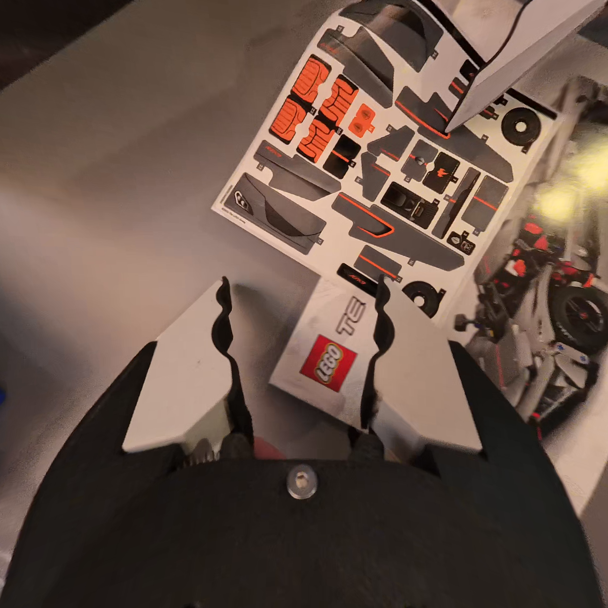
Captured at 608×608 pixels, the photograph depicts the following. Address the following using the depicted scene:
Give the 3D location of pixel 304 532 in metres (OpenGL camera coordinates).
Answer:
(0.000, -0.038, -0.043)

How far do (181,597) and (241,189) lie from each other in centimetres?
16.7

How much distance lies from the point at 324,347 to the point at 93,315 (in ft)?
0.466

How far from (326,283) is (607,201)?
0.583 ft

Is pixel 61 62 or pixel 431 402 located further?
pixel 61 62

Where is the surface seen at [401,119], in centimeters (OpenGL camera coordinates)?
(5.9, 11.0, -15.3)

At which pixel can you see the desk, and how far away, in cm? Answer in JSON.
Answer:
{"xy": [98, 164], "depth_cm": 15.9}

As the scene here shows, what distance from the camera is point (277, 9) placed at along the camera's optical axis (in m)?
0.163

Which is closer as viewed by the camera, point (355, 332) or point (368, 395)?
point (368, 395)

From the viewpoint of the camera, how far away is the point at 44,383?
0.154 m

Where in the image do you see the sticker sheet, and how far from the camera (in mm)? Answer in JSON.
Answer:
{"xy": [378, 171], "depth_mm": 156}

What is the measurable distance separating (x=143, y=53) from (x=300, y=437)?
0.258 m

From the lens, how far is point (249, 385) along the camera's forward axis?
6.06 inches

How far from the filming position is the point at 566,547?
1.74 inches

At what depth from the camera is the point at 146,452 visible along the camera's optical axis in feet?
0.190

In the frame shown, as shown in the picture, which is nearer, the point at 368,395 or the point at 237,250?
the point at 368,395

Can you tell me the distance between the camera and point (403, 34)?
0.144 metres

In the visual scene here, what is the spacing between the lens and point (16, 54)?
5.98 inches

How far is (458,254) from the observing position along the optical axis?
0.154m
